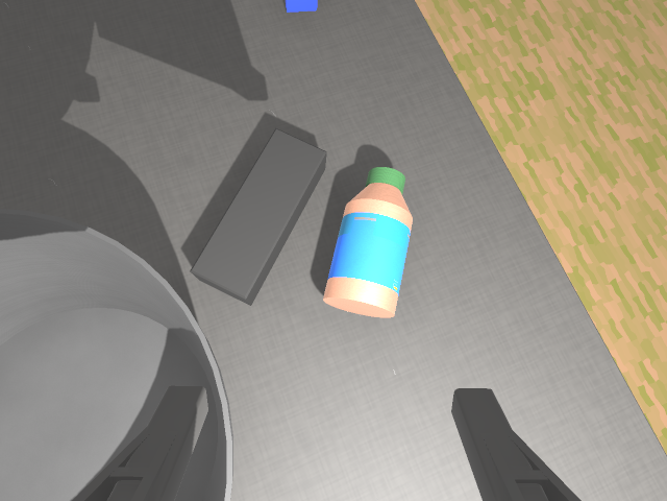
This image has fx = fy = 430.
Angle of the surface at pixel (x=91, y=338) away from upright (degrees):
90
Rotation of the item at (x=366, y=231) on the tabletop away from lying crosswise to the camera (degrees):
77
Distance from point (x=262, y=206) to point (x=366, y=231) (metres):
0.082
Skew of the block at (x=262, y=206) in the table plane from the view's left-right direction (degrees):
64
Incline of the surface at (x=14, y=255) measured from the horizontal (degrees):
78
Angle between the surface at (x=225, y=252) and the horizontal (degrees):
0
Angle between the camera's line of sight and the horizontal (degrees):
74
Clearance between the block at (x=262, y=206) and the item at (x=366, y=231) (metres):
0.032
